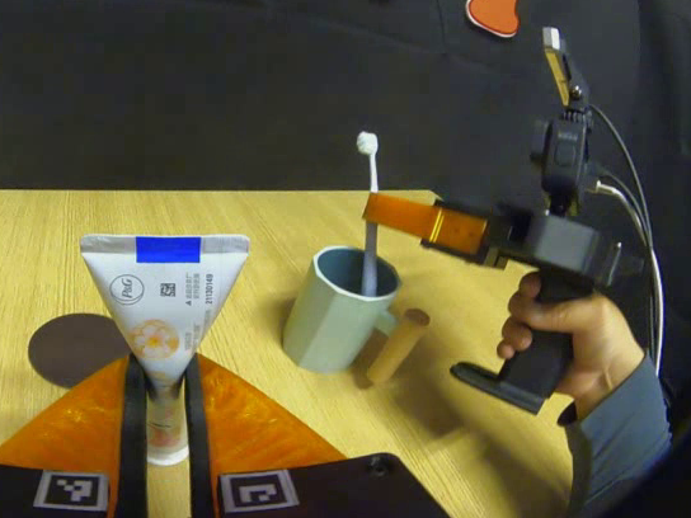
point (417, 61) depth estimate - 75.8 centimetres
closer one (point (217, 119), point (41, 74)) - Point (41, 74)
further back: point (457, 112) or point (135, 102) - Point (457, 112)
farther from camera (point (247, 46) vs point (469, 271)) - Point (469, 271)
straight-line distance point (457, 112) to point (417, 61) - 20.7 centimetres
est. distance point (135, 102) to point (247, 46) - 21.6 centimetres
